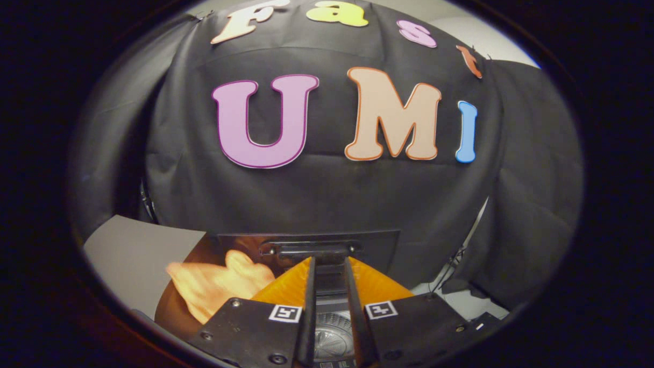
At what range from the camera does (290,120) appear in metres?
0.42

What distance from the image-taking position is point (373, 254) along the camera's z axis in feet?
1.05

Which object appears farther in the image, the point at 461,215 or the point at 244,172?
the point at 461,215

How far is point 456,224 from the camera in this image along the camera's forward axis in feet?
2.15

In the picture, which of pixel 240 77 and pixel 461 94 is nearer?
pixel 240 77

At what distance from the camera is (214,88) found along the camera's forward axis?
1.210 feet

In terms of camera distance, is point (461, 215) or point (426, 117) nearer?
point (426, 117)

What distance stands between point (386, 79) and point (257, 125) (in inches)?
15.09

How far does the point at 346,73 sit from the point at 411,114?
0.23m

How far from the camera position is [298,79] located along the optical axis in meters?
0.38

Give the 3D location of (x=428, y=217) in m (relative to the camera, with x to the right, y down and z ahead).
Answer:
(0.398, 0.147, 0.600)

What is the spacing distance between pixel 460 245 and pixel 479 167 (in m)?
0.56

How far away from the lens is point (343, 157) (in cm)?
47.4

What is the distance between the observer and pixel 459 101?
44.7cm

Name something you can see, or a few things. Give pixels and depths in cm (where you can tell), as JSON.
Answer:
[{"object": "orange translucent panel", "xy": [377, 287]}, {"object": "ribbed silver washing machine drum", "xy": [333, 340]}, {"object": "black cloth booth wall", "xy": [326, 192], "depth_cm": 51.2}, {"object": "black handle bar", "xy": [310, 250], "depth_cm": 28.1}, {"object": "flat grey board", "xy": [132, 256]}]

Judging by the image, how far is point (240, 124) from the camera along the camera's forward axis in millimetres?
421

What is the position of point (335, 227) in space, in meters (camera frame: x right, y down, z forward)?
(0.027, 0.161, 0.557)

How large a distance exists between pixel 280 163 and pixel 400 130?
35.1 cm
